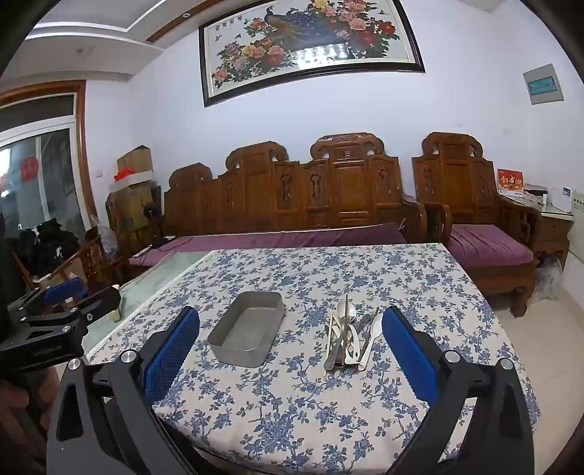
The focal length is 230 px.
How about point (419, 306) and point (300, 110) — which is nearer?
point (419, 306)

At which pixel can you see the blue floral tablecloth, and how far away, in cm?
(292, 401), 32.0 cm

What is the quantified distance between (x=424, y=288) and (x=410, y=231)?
0.61 m

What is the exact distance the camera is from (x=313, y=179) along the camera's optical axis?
1.54 m

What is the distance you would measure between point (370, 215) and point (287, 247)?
61.7 centimetres

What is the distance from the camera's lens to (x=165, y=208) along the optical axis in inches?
78.54

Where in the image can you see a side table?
(551, 219)

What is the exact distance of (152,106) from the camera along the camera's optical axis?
1730 mm

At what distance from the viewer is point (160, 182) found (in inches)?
79.58

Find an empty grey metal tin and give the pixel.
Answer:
(248,338)

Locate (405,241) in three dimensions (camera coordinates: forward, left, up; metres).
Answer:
(1.125, -0.631, 0.030)

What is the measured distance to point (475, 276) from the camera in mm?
781

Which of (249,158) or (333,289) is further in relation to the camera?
(249,158)

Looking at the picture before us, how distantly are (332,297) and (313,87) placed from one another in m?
1.50

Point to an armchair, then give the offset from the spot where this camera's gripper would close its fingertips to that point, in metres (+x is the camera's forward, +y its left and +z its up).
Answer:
[482,219], offset (1.029, -1.363, 0.230)

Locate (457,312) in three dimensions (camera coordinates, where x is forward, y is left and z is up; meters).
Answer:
(0.424, -0.410, -0.163)

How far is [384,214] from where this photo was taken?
1412mm

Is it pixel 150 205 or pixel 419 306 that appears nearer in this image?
pixel 419 306

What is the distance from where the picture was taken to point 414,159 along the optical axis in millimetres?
1301

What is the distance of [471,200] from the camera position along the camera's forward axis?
1184 millimetres

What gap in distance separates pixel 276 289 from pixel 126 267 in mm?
1635
